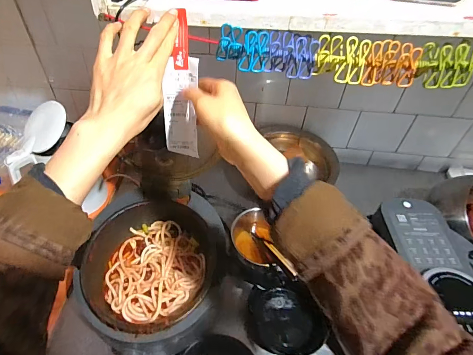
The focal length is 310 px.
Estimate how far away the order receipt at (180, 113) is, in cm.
44.4
